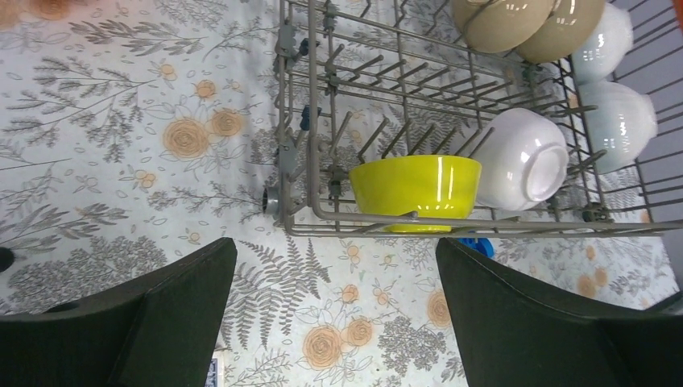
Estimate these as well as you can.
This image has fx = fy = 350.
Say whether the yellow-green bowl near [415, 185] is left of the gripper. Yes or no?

no

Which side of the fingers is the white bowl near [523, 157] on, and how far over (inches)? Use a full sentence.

To be in line with the white bowl near [523, 157], the fingertips should slide 6.7 in to the right.

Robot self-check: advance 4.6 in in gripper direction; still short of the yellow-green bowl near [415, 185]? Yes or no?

no

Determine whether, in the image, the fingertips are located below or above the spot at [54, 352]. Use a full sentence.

The fingertips appear above the spot at [54, 352] in the image.

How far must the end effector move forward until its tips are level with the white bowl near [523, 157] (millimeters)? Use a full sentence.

Along the tool axis, the white bowl near [523, 157] sits beyond the tool tip by 155 mm.

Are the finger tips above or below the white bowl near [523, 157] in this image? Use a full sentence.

In the image, the finger tips are below the white bowl near [523, 157].

